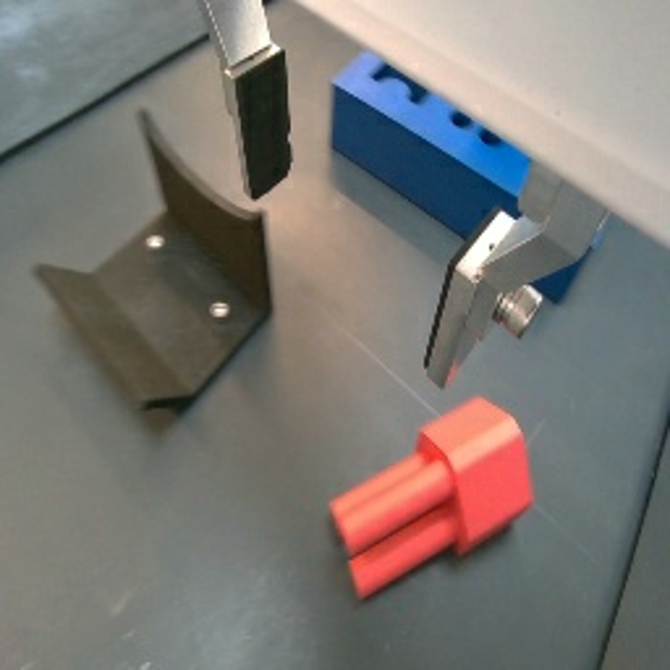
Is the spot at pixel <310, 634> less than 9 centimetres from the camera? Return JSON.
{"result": false}

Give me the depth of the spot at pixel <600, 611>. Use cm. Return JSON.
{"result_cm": 22.3}

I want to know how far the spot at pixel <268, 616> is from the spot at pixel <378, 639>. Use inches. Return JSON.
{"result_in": 2.3}

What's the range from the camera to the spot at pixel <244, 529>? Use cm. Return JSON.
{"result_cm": 23.6}

